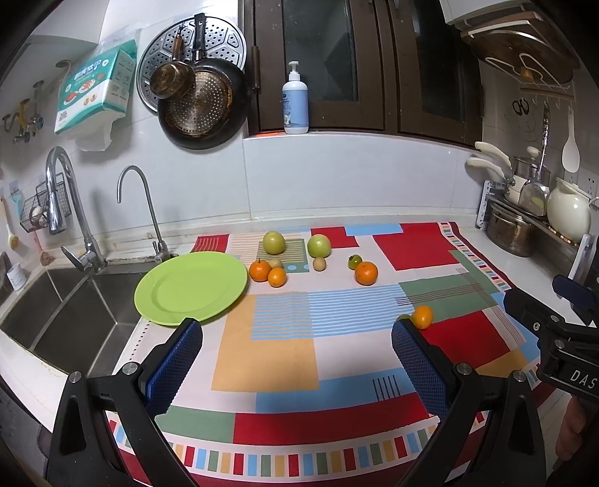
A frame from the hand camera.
In camera coordinates, the bare green plate seen at x=191, y=287 has a depth of 15.4 inches.
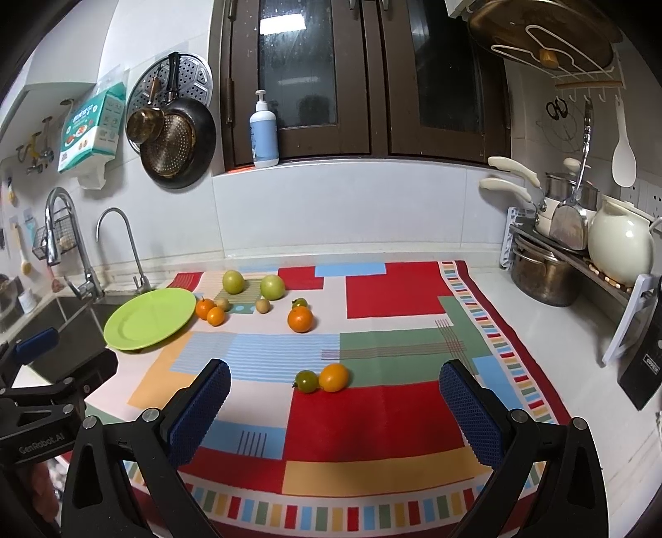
In camera coordinates, the bigger orange seen at x=300, y=318 has a depth of 14.9 inches.
